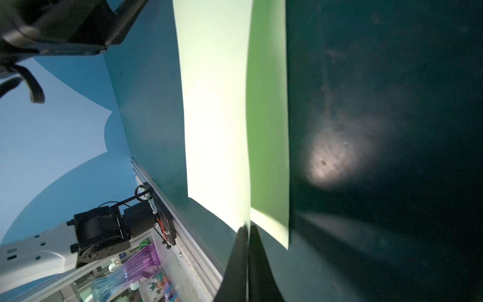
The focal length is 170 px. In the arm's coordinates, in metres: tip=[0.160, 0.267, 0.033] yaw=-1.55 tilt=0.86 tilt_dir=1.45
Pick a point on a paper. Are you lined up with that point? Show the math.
Paper: at (214, 104)
Spot straight below the gripper: (267, 215)
Error right in the image: about -0.044 m
Error up in the image: about 0.061 m
Image right, in the arm's axes = (cos(yaw), sin(yaw)) = (cos(-1.55), sin(-1.55)) = (0.021, -1.000)
Image up, in the arm's axes = (-sin(yaw), cos(yaw)) = (1.000, 0.021)
Move = error right * image right + error up * image up = -0.044 * (0.021, -1.000) + 0.061 * (1.000, 0.021) = (0.060, 0.045) m
Goal = tip + move = (0.160, 0.267) + (0.060, 0.045) = (0.220, 0.312) m
Length of the move = sqrt(0.060^2 + 0.045^2) = 0.075 m
Lined up (within 0.02 m)? 0.075 >= 0.02, so no
